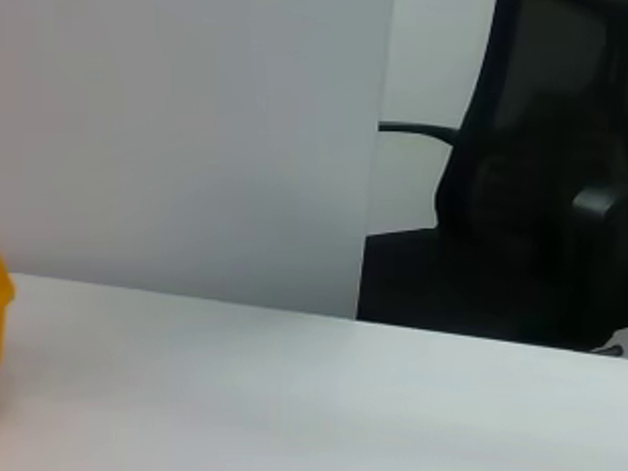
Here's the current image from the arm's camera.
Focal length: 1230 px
From the lens, pixel column 582, row 55 is about 228.6 cm away.
From the lens, pixel column 55, row 326 is about 73.9 cm away.
From the lens, pixel column 156, row 316 is about 77.8 cm away.
From the lens, pixel column 255, row 162 is about 85.3 cm away.
From the lens, pixel column 624, row 334 is about 272.3 cm away.
From the lens, pixel column 110, row 251 is about 87.0 cm away.
The vector from pixel column 582, row 55 to pixel column 55, row 326 has a length of 172.5 cm.
